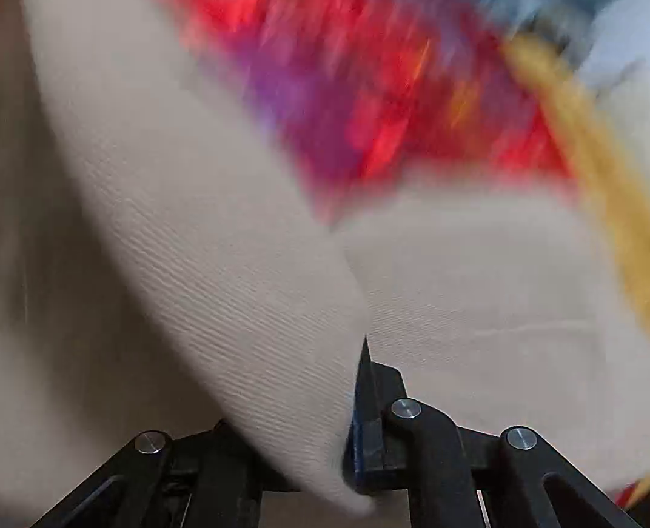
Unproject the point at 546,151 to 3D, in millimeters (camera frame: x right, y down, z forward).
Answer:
(442, -217, 626)

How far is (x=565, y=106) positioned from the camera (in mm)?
1005

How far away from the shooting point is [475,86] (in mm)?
536

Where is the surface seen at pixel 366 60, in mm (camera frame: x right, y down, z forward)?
(43, -212, 347)

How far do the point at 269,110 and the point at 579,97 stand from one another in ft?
4.161

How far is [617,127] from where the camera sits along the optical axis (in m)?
1.123

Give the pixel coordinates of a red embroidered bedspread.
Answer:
(335, 38)

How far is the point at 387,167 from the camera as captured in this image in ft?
0.947

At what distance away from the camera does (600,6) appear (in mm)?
1493

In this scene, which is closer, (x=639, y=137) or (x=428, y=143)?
(x=428, y=143)

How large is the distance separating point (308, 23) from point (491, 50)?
2.340 feet

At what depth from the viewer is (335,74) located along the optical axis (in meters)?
0.302

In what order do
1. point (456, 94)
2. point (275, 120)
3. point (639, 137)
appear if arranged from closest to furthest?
point (275, 120) → point (456, 94) → point (639, 137)

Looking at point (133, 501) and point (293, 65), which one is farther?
point (293, 65)

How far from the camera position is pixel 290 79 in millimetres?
265

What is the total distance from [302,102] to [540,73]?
1364mm

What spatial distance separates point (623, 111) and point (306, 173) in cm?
166.6

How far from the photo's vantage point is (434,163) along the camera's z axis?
33.5cm
